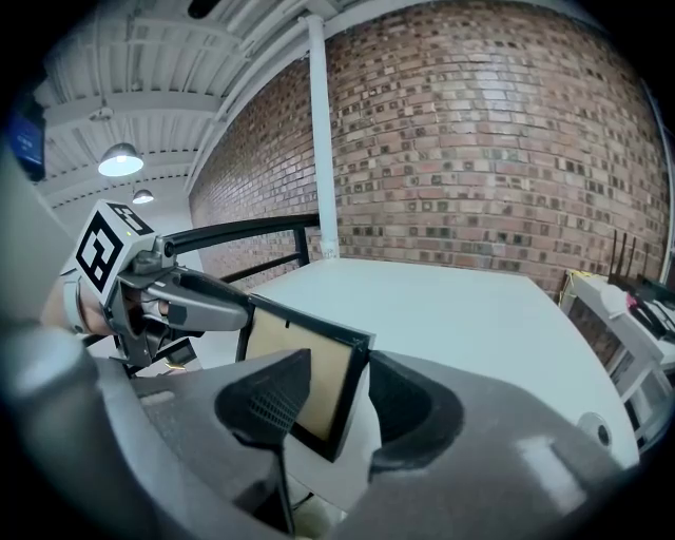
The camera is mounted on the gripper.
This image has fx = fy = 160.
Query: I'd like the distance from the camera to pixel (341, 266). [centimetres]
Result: 59.1 centimetres
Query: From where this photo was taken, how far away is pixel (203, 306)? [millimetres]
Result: 117 millimetres
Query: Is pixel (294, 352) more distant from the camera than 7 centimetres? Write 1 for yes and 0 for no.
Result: 1
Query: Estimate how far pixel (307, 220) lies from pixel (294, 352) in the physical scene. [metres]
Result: 0.916 metres
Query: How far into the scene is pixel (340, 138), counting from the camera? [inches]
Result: 29.8 inches
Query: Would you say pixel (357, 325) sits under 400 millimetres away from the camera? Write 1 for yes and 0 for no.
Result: 1
